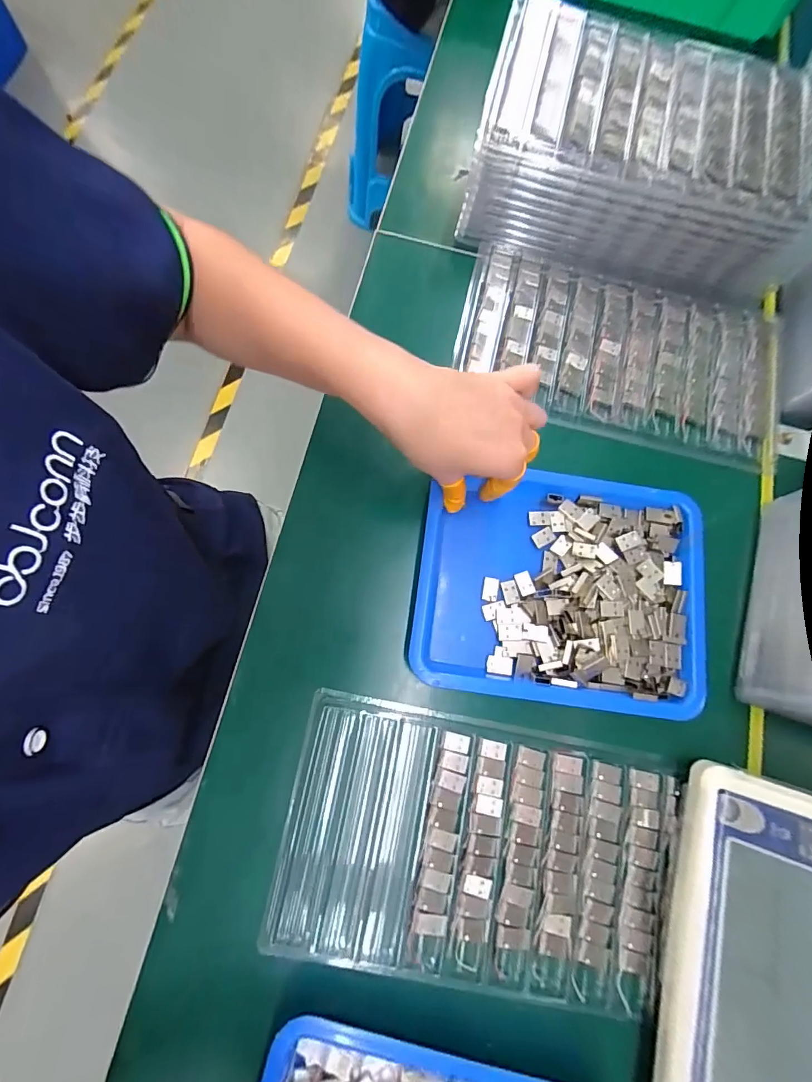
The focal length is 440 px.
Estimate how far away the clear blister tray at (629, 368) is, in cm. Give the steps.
Edges: (461, 318), (767, 394)
Actual size ≈ 28.8 cm
Size in the image = √((767 - 461)² + (394 - 318)²) = 315 px
Depth = focal length × actual size / size in the image = 440 × 28.8 / 315 = 40.2 cm
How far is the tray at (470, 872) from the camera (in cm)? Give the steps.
Edges: (284, 822), (664, 896)
Actual size ≈ 26.8 cm
Size in the image = √((664 - 284)² + (896 - 822)²) = 387 px
Depth = focal length × actual size / size in the image = 440 × 26.8 / 387 = 30.5 cm
